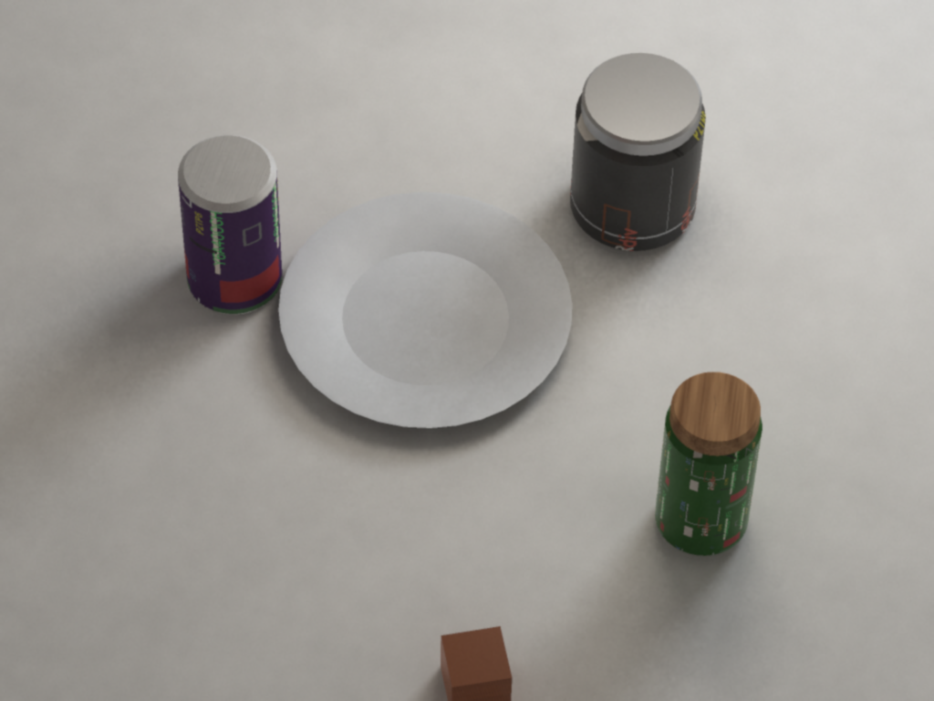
Are the camera and the jar at (708, 464) separated by more than 500cm? Reply YES or NO.
=> NO
How far off is the can at (231, 224) from the plate at (425, 309)? (Unit: centimetres) Use a full sentence.
=> As the crow flies, the plate at (425, 309) to the can at (231, 224) is 16cm.
Estimate how far from the lens point (245, 79) is. (Unit: centimetres) Use a full sentence.
=> Looking through the camera, point (245, 79) is about 242cm away.
Can you tell how far point (17, 670) is from the camera? (Unit: centimetres) Use a full sentence.
=> From the viewpoint of this photo, point (17, 670) is 213cm away.
Say how far the jar at (708, 464) is from point (453, 409). (Unit: centimetres) Use a full sentence.
=> The actual distance between the jar at (708, 464) and point (453, 409) is close to 22cm.
Could you work out the distance between point (17, 670) and point (196, 169)? (Unit: centimetres) Use a full sentence.
=> The 3D distance between point (17, 670) and point (196, 169) comes to 35cm.
Distance of point (445, 298) relative to point (825, 256)? (Unit: centimetres) Use a full sentence.
=> Measured point to point, point (825, 256) and point (445, 298) are 27cm apart.
Depth reading at the plate at (425, 309)? (Unit: centimetres) Use a full sentence.
=> The distance from the camera to the plate at (425, 309) is 229cm.
